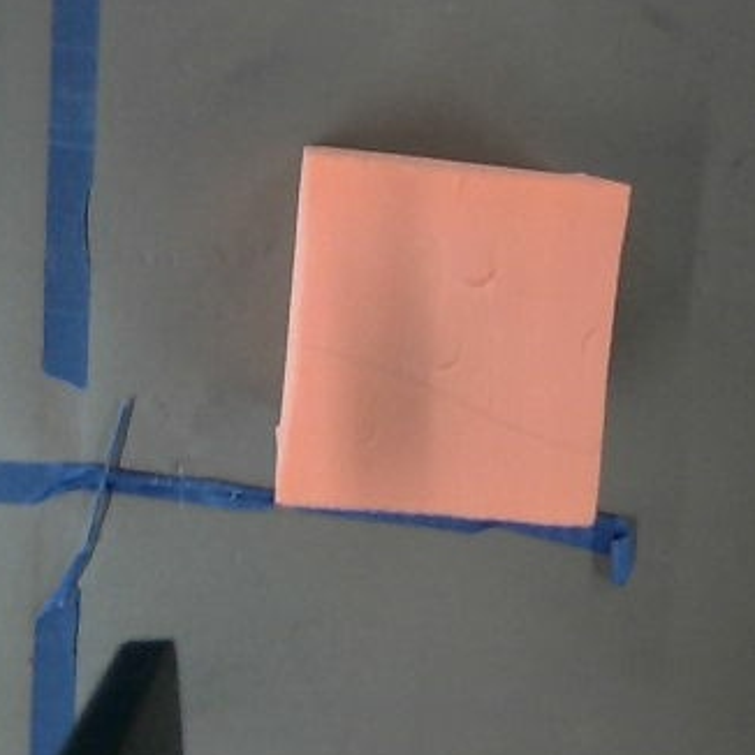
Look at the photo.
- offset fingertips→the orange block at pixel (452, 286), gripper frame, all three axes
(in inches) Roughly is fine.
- 0 inches to the left, 2 inches up and 1 inch forward
